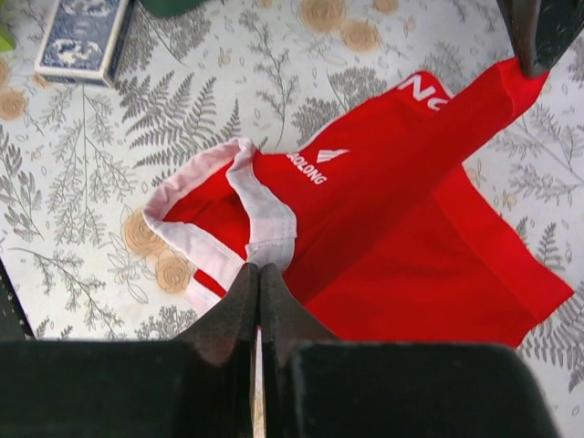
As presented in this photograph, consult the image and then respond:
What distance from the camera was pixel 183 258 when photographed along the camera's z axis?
29.7 centimetres

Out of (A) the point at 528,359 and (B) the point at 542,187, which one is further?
(B) the point at 542,187

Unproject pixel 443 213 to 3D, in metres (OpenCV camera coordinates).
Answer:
(0.110, -0.004, 0.296)

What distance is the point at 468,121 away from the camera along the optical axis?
0.735 feet

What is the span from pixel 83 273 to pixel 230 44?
8.92 inches

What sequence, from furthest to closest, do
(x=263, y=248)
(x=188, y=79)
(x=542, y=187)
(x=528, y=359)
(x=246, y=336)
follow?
(x=188, y=79)
(x=542, y=187)
(x=528, y=359)
(x=263, y=248)
(x=246, y=336)

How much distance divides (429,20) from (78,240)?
1.124ft

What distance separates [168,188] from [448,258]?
206mm

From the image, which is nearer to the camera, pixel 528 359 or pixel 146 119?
pixel 528 359

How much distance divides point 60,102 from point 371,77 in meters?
0.267

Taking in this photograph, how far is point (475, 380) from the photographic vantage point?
3.3 cm

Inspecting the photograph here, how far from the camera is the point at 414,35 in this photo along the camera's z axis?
33.9 cm

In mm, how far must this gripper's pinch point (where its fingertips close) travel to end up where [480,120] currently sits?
156

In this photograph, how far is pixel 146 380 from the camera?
0.101 ft

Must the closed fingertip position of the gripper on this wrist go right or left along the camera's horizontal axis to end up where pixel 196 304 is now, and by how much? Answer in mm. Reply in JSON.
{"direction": "left", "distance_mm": 58}

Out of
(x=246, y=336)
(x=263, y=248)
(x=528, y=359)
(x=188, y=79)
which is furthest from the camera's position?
(x=188, y=79)

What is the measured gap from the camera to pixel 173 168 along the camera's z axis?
0.313 m

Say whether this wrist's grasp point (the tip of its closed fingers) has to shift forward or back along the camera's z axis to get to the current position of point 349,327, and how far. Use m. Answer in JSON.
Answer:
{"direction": "forward", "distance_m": 0.133}

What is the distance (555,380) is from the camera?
0.277 metres

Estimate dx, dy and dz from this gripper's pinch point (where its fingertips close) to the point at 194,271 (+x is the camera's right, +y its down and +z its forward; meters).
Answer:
(-0.062, 0.020, 0.146)

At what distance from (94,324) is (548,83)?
40.1 cm

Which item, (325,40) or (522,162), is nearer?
(522,162)

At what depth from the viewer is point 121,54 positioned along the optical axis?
0.337 meters

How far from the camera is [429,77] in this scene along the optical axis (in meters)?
0.301

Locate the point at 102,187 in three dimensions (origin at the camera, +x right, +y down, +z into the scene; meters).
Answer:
(-0.154, -0.026, 0.310)

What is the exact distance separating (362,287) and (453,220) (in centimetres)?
8.3

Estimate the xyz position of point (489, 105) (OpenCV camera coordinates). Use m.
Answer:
(0.107, -0.062, 0.224)
